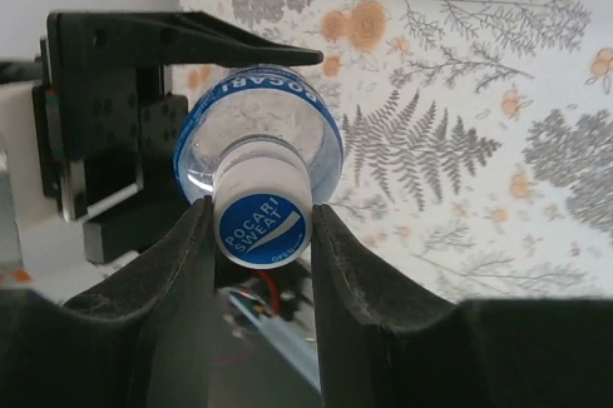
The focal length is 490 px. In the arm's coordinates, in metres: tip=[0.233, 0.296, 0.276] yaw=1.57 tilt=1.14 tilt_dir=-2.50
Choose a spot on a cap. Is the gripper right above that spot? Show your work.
Cap: at (261, 222)
Spot straight below the gripper: (600, 164)
Gap right in the picture ≈ 0.014 m, after correcting for the viewing angle (in raw pixels, the point is left of the landing spot)
Gap up in the picture ≈ 0.000 m
Picture right, in the arm's axes = (cos(yaw), sin(yaw)) = (cos(1.57), sin(1.57)) = (0.001, 1.000)
Picture up, in the arm's axes = (-sin(yaw), cos(yaw)) = (-1.000, 0.001)
Move = gap right × picture right + gap up × picture up = 0.014 × (0.001, 1.000) + 0.000 × (-1.000, 0.001) = (0.000, 0.014) m
Goal = tip + move = (0.233, 0.296) + (0.000, 0.014) = (0.233, 0.310) m
Length of the move = √(0.000² + 0.014²) = 0.014 m
Lined up (within 0.02 m)? 0.014 < 0.02, so yes
